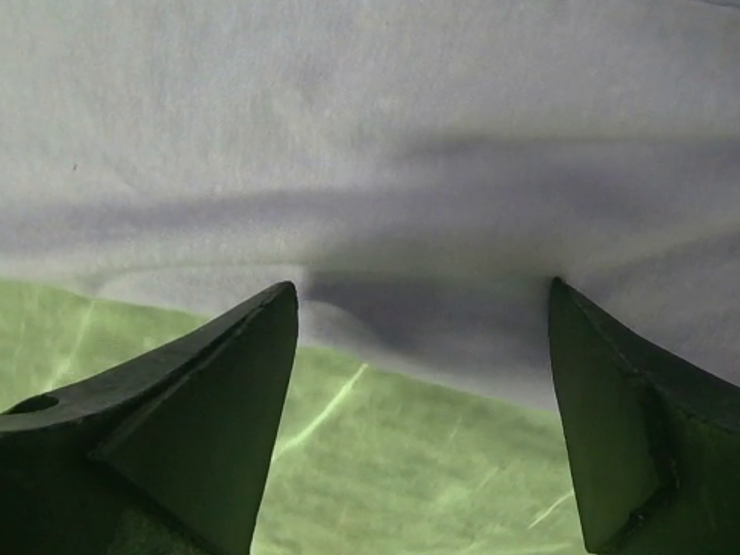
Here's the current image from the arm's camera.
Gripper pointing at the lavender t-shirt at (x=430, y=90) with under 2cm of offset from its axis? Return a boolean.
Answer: false
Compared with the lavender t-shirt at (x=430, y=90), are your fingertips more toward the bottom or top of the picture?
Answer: bottom
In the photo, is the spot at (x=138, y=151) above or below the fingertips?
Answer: above
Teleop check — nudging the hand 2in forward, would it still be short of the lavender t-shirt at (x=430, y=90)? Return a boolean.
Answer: false
